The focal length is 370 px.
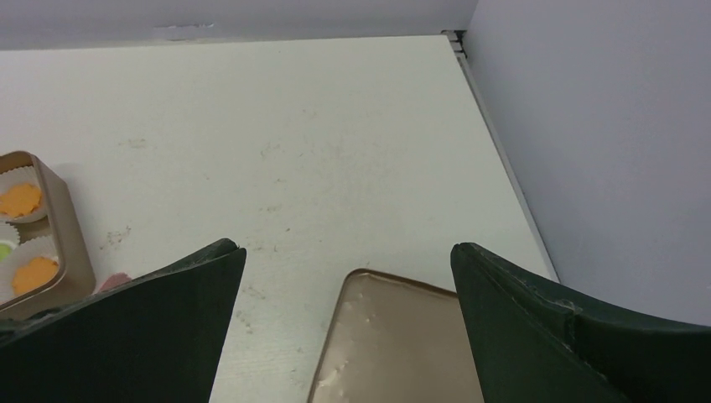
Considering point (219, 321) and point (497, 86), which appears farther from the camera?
point (497, 86)

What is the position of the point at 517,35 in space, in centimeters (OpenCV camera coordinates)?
(25.1, -25.1, 54.8)

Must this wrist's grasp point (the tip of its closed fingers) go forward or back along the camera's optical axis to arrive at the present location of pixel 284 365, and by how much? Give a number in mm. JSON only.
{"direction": "forward", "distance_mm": 221}

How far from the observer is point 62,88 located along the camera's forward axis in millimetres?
533

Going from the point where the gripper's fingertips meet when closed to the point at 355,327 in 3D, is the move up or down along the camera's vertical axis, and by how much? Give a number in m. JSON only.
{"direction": "down", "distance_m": 0.119}

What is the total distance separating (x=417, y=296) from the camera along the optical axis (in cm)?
41.7

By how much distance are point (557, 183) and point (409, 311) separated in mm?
276

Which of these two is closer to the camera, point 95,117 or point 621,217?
point 621,217

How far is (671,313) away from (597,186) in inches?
5.94

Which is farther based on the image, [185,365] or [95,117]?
[95,117]

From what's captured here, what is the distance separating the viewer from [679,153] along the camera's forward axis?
1.117 feet

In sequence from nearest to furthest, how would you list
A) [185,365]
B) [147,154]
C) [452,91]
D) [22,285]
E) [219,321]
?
[185,365]
[219,321]
[22,285]
[147,154]
[452,91]

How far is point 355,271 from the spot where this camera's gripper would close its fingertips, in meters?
0.279

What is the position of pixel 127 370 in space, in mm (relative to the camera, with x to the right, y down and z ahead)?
(-47, 35, 75)

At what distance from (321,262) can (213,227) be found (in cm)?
13.9

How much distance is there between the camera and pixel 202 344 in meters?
0.112

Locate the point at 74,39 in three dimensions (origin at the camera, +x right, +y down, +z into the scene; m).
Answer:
(-0.458, -0.265, 0.590)

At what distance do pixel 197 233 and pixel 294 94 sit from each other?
0.257m

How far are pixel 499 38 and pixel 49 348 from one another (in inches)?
26.54

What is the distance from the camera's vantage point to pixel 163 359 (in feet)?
0.289

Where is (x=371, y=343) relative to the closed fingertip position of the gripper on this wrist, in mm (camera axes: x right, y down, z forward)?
(23, 134, 238)

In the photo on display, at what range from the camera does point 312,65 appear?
0.594 metres

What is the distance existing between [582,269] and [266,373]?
1.311 ft

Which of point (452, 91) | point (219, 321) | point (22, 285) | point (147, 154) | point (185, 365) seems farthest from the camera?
point (452, 91)

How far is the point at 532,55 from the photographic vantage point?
1.703 ft

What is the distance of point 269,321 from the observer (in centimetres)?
39.2

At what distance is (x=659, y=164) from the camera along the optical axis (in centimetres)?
35.9
